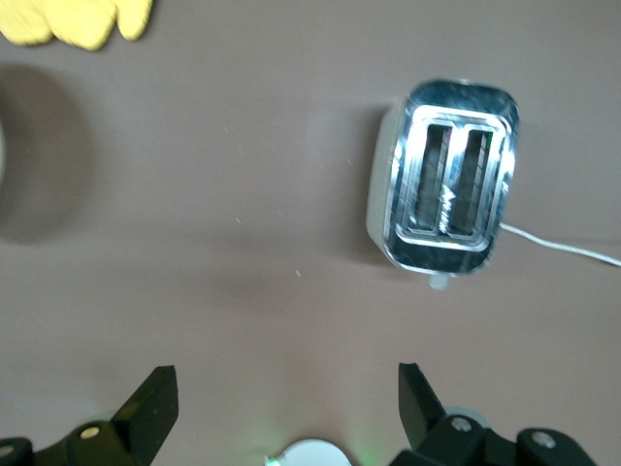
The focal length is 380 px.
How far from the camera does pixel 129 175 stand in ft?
2.155

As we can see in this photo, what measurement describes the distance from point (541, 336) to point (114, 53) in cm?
91.1

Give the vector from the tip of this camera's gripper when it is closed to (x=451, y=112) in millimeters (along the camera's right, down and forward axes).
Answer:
(183, -211, 299)

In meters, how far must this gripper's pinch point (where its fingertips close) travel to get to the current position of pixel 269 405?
0.625

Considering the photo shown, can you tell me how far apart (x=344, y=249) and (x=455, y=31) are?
409 mm

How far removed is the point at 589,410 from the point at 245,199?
766mm

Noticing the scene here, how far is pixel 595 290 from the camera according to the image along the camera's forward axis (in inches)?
26.81

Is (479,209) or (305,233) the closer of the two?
(479,209)

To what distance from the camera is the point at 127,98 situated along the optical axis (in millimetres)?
636

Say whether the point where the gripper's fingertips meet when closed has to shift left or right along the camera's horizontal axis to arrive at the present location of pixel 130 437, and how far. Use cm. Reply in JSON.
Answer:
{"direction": "left", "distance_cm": 4.5}

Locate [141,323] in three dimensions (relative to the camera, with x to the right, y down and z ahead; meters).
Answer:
(-0.321, 0.167, 0.699)

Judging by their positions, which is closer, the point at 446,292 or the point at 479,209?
the point at 479,209

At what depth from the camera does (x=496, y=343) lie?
27.51 inches

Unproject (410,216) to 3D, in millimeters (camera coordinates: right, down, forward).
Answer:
(129, -23, 493)

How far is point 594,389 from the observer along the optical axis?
710mm

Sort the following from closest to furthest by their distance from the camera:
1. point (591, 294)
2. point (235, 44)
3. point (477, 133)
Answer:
point (477, 133) < point (235, 44) < point (591, 294)

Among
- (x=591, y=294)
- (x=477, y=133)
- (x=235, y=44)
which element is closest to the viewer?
(x=477, y=133)

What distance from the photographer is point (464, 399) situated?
0.717 m

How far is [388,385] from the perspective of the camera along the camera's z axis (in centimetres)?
71.4

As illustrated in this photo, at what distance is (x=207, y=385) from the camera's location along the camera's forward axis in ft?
2.352

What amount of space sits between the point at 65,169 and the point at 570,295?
937mm

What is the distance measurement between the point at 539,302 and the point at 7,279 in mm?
984

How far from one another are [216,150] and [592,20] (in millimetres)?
658

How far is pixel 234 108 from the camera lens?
0.638 metres

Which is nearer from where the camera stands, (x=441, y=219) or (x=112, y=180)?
(x=441, y=219)

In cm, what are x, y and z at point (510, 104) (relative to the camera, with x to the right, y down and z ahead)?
(24.5, -16.1, 46.1)

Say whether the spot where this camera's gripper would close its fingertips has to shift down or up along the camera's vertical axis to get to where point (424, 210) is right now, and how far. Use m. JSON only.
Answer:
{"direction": "up", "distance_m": 0.093}
